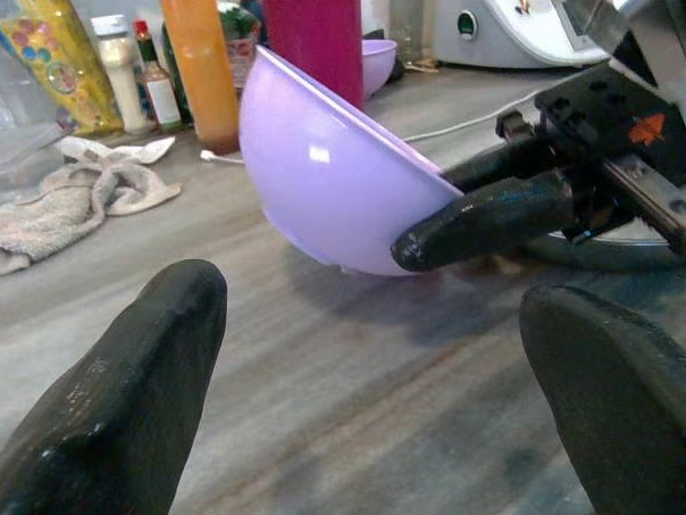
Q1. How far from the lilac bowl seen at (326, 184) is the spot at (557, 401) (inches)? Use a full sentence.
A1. The distance of the spot at (557, 401) from the lilac bowl seen at (326, 184) is about 4.2 inches.

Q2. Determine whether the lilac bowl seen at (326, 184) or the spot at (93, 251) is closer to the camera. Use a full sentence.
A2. Looking at the lilac bowl seen at (326, 184) and the spot at (93, 251), the camera sits closer to the lilac bowl seen at (326, 184).

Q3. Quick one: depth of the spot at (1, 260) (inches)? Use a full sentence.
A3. Measured from the camera, the spot at (1, 260) is 12.0 inches away.

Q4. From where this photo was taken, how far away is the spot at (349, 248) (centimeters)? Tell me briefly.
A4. The depth of the spot at (349, 248) is 18.6 centimeters.

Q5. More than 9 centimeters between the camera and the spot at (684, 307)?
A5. yes

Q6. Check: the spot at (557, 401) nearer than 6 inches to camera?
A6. yes

